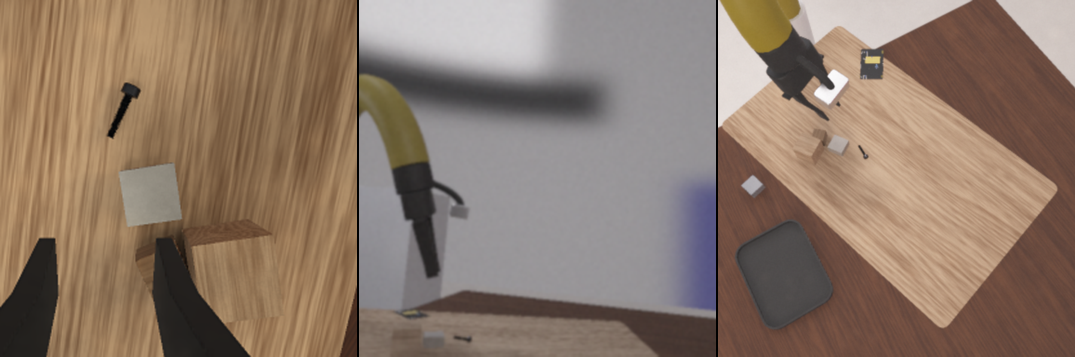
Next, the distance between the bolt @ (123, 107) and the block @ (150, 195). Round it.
The segment joining the bolt @ (123, 107) and the block @ (150, 195) has a length of 6 cm.
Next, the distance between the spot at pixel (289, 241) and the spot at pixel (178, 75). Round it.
The segment joining the spot at pixel (289, 241) and the spot at pixel (178, 75) has a length of 13 cm.
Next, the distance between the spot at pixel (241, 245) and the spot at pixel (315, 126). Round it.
The segment joining the spot at pixel (241, 245) and the spot at pixel (315, 126) has a length of 9 cm.
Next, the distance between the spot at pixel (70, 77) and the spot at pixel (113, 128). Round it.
The segment joining the spot at pixel (70, 77) and the spot at pixel (113, 128) has a length of 4 cm.
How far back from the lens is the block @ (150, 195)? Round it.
In camera coordinates, the block @ (150, 195) has a depth of 21 cm.
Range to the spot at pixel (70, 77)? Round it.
The spot at pixel (70, 77) is at a depth of 22 cm.
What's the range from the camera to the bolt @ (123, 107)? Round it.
The distance between the camera and the bolt @ (123, 107) comes out to 21 cm.
